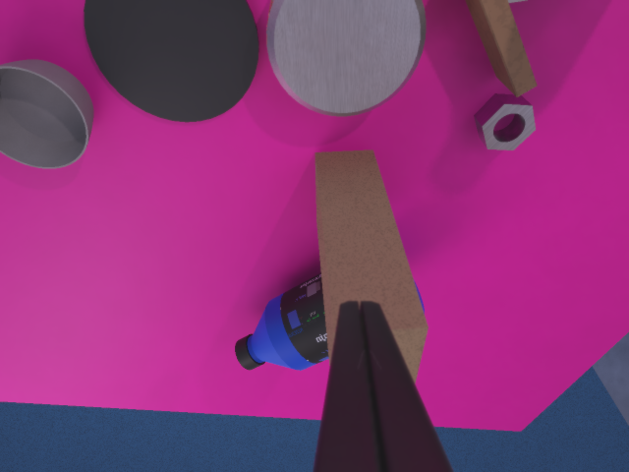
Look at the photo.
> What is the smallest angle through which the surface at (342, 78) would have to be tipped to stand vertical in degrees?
90 deg
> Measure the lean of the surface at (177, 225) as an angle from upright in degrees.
90 deg
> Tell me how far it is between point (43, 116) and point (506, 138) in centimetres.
30.5 centimetres
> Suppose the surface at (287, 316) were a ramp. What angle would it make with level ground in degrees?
69 deg
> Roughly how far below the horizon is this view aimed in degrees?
50 deg
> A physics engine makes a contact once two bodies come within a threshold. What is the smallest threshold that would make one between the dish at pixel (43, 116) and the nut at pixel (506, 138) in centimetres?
24.6 centimetres
